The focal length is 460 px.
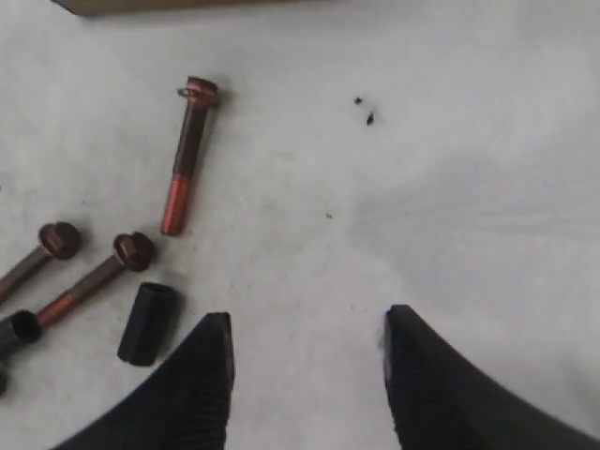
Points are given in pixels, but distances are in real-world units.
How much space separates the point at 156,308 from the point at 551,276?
0.167m

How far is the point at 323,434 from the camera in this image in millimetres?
198

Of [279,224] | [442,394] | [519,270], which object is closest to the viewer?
[442,394]

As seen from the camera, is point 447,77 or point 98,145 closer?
point 447,77

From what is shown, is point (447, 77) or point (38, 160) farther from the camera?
point (38, 160)

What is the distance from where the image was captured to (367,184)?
7.97 inches

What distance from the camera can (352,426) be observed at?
0.195 meters

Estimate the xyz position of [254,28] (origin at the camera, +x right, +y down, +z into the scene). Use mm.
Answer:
(-24, -85, 223)

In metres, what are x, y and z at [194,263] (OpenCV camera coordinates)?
(-0.053, 0.028, 0.222)

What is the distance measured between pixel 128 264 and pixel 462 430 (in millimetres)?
183

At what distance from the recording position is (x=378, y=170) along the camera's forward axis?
202 mm

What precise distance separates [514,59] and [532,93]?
0.016 m

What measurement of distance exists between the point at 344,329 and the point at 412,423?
0.332 feet

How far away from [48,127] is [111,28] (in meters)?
0.063

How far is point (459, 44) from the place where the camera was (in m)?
0.196

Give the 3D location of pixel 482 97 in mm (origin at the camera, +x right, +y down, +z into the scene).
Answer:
(74, -45, 192)

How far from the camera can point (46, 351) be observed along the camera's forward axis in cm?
24.0

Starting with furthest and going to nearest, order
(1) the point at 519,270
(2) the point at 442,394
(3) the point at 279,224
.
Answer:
1. (3) the point at 279,224
2. (1) the point at 519,270
3. (2) the point at 442,394

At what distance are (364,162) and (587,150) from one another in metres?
0.087

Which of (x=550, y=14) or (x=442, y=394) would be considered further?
(x=550, y=14)

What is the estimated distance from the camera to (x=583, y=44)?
0.602 feet

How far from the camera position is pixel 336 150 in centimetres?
20.7

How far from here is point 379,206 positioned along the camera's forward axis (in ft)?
0.657
